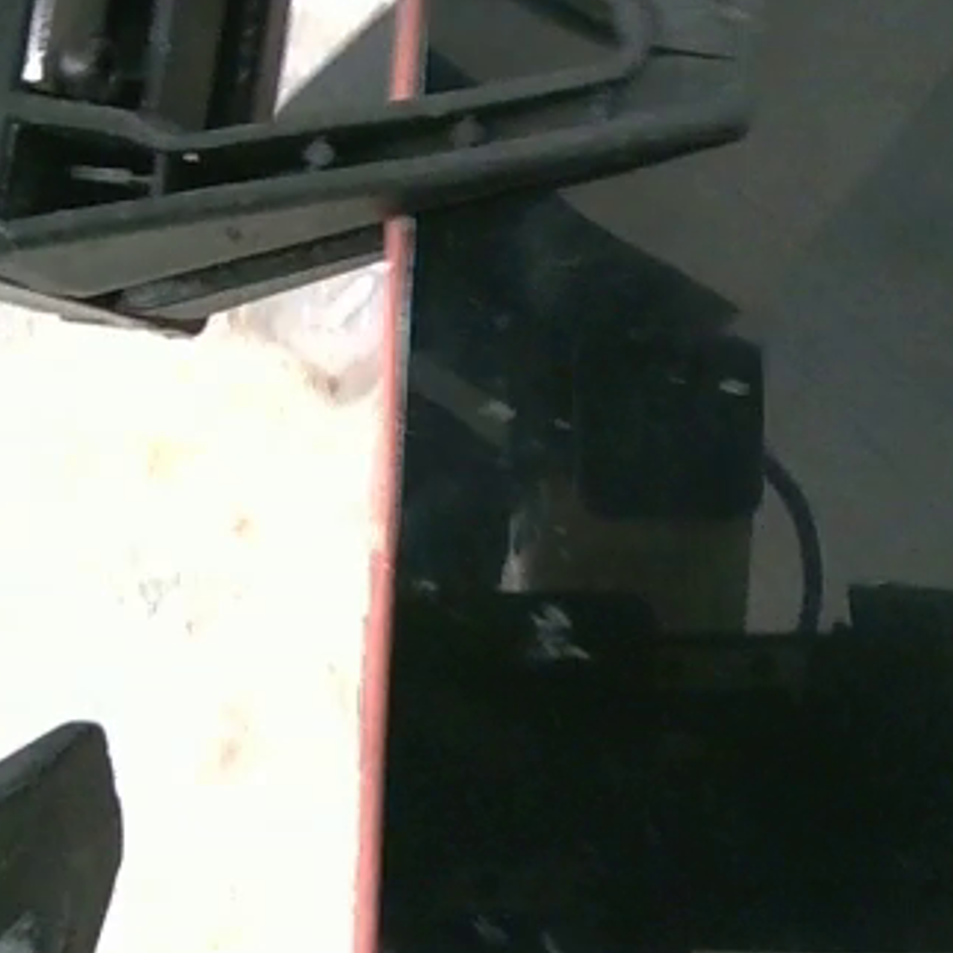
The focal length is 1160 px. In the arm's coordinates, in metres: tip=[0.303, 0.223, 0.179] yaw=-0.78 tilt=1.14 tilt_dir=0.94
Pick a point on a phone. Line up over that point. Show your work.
Phone: at (709, 626)
Where the gripper would land: (739, 887)
Error right in the image ≈ 0.003 m
Error up in the image ≈ 0.023 m
Image right, in the arm's axes = (cos(yaw), sin(yaw)) = (cos(-0.78), sin(-0.78)) = (0.711, -0.703)
Image up, in the arm's axes = (-sin(yaw), cos(yaw)) = (0.703, 0.711)
Move = error right × image right + error up × image up = 0.003 × (0.711, -0.703) + 0.023 × (0.703, 0.711) = (0.018, 0.014) m
Goal = tip + move = (0.303, 0.223) + (0.018, 0.014) = (0.321, 0.237) m
Length of the move = √(0.018² + 0.014²) = 0.023 m
Lined up before moving (within 0.02 m)? 0.023 ≥ 0.02, so no
